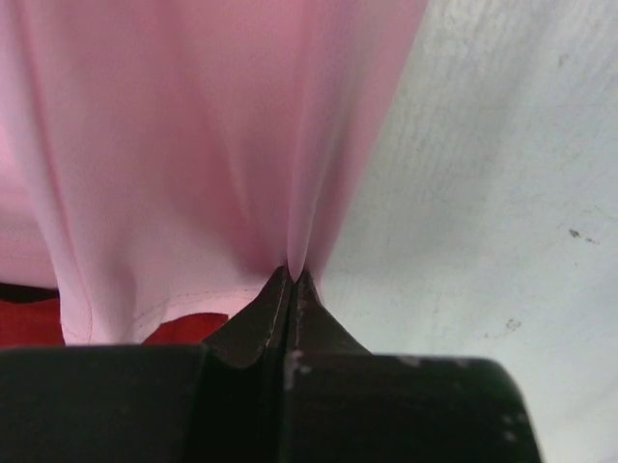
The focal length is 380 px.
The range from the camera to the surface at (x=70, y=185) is 5.0 inches.
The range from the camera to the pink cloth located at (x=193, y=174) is 4.9 inches.
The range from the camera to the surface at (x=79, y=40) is 3.9 inches.
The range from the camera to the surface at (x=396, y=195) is 4.9 inches.
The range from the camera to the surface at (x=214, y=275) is 6.2 inches.
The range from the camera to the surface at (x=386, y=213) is 5.1 inches.
